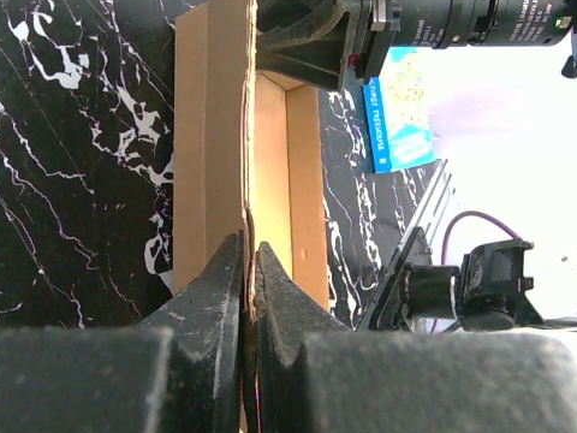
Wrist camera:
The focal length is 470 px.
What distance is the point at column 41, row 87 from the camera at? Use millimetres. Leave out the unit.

217

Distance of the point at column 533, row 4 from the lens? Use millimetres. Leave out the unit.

268

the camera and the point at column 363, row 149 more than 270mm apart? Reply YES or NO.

YES.

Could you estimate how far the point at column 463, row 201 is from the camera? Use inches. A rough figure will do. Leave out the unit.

32

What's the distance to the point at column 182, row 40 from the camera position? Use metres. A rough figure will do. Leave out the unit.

0.29

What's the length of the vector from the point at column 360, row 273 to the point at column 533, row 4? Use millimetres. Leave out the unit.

299

